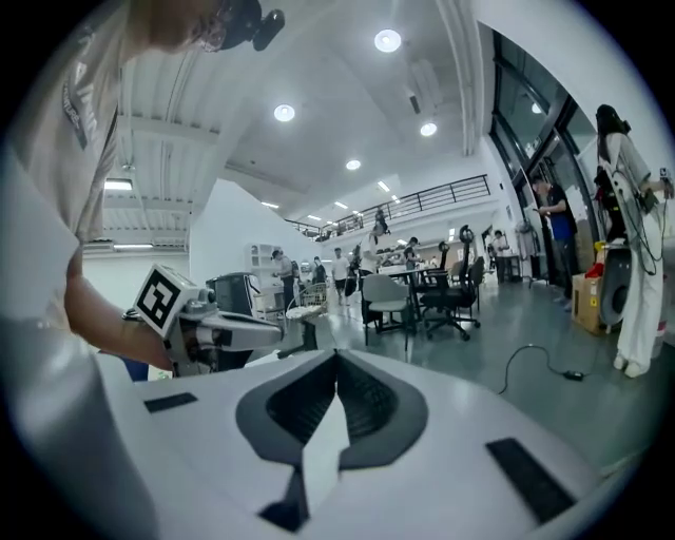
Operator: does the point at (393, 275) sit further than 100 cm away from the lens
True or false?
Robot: true
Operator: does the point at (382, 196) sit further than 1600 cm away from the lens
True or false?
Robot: false
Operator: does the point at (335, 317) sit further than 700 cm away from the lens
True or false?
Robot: false
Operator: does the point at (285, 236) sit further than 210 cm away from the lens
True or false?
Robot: true
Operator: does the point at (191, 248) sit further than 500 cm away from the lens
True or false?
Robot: false
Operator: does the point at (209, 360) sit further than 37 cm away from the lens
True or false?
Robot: false
